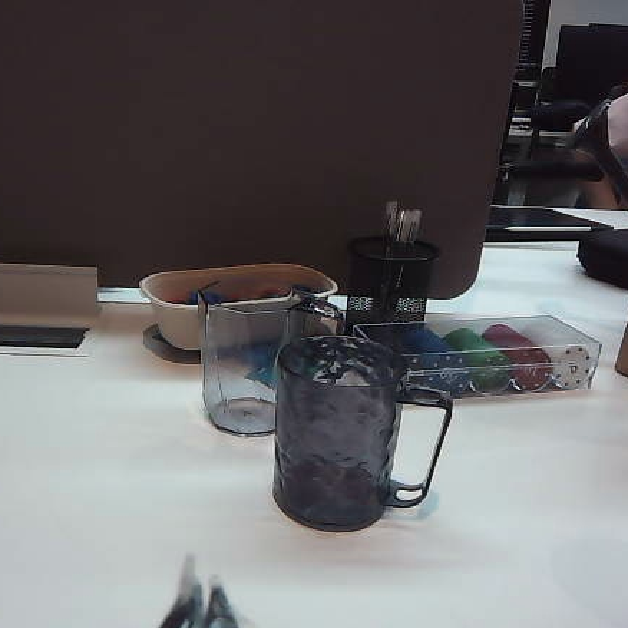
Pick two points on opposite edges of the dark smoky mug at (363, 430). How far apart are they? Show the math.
Real size ≈ 11.4 cm
Edges: (360, 528), (366, 340)
Apparent size = √((366 - 360)² + (528 - 340)²) = 188 px
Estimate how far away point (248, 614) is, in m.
0.329
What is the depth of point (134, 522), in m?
0.391
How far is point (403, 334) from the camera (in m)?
0.581
